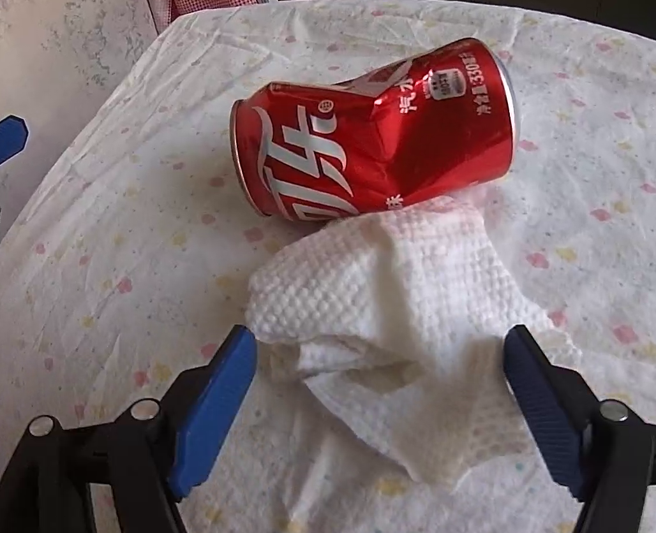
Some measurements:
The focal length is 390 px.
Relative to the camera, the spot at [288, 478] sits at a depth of 4.8 inches.
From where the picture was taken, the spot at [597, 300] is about 5.0 inches away.
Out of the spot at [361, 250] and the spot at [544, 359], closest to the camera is the spot at [544, 359].
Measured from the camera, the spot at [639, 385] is 4.1 inches away.
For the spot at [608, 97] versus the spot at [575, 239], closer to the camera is the spot at [575, 239].
